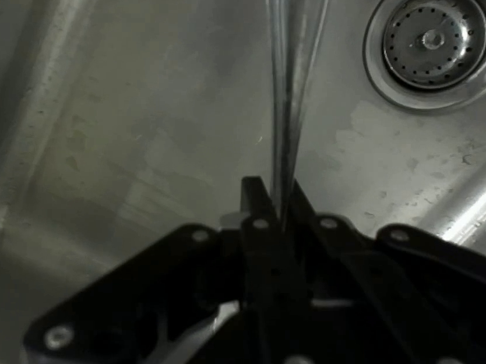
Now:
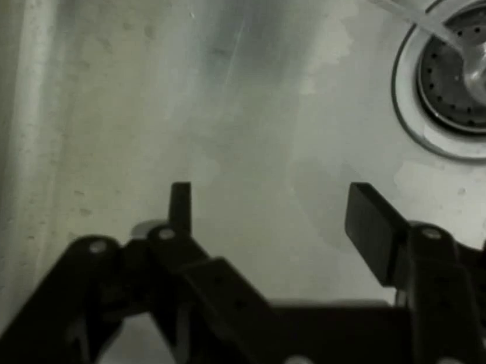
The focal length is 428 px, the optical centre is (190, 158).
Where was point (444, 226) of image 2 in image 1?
[379, 160]
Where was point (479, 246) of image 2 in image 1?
[401, 180]
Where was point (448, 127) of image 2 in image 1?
[397, 80]
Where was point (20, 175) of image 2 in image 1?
[47, 50]
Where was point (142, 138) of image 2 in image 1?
[160, 39]
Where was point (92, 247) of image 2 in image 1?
on the gripper
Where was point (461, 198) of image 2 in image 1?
[395, 139]
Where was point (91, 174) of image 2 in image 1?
[109, 63]
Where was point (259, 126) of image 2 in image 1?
[258, 48]
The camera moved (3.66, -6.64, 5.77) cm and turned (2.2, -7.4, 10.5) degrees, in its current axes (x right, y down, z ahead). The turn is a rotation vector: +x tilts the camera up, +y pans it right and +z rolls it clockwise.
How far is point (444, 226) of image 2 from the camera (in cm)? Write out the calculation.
Same point in image 1: (379, 160)
Lens distortion: small
With the camera's turn undone = (379, 160) rotated by (-2.2, 7.4, -10.5) degrees = (447, 135)
Shift in y = 135 - 226 = -91 px
Pixels from centre = 135 - 158 = -23 px
Depth = (focal length * move down - pixels from centre * move ahead) / shift = (428 * (-6.64) - (-23) * 5.77) / (-91) = (-2841.92 - (-132.71)) / (-91) = -2709.21 / (-91) = 29.8 cm
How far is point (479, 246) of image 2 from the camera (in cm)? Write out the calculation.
Same point in image 1: (401, 180)
Lens distortion: small
With the camera's turn undone = (401, 180) rotated by (-2.2, 7.4, -10.5) degrees = (477, 152)
Shift in y = 152 - 246 = -94 px
Pixels from centre = 152 - 158 = -6 px
Depth = (focal length * move down - pixels from centre * move ahead) / shift = (428 * (-6.64) - (-6) * 5.77) / (-94) = (-2841.92 - (-34.62)) / (-94) = -2807.3 / (-94) = 29.9 cm
